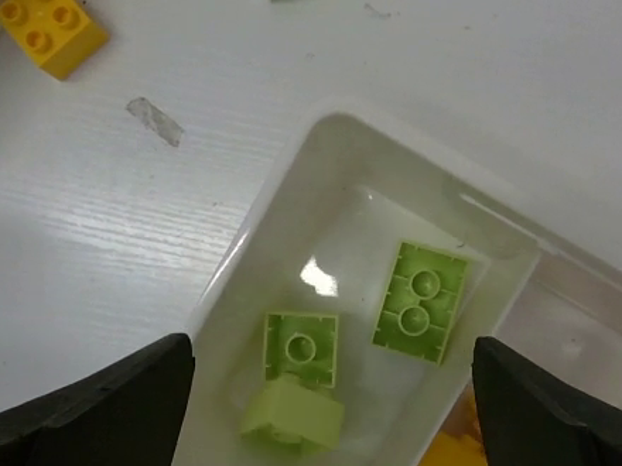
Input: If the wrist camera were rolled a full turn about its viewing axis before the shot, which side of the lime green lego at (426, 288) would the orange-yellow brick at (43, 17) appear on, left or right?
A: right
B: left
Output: B: left
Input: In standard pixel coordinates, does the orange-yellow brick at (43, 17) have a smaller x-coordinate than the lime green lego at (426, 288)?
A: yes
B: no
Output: A: yes
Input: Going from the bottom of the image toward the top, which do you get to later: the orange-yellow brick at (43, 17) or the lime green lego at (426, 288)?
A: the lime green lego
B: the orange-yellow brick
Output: B: the orange-yellow brick
